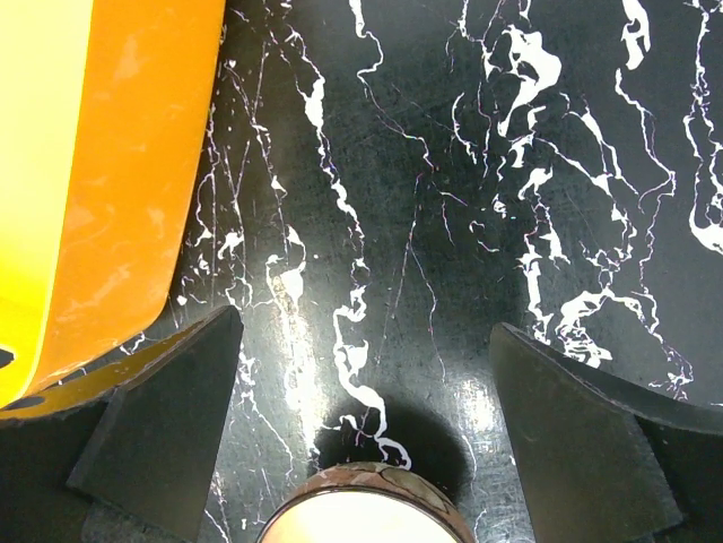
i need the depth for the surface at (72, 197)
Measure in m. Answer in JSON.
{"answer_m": 0.171}
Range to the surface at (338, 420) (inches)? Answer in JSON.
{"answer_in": 11.5}
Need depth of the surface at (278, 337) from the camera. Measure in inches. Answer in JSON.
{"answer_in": 11.4}
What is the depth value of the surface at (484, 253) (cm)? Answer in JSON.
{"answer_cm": 26.2}
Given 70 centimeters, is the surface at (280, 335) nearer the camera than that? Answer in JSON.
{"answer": true}
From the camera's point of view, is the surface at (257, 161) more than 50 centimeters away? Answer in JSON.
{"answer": false}
